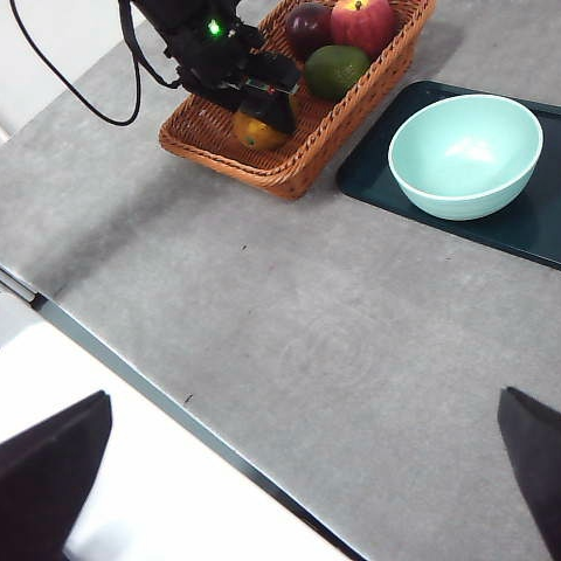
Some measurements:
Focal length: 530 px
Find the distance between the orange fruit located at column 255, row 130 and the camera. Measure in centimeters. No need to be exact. approximately 54cm
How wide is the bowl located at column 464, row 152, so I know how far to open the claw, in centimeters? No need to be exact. approximately 12cm
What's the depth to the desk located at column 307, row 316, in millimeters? approximately 457mm
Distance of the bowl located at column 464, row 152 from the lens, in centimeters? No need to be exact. approximately 49cm
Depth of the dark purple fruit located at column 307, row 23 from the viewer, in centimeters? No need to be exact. approximately 59cm
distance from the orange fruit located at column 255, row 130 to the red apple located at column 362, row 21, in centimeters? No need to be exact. approximately 16cm
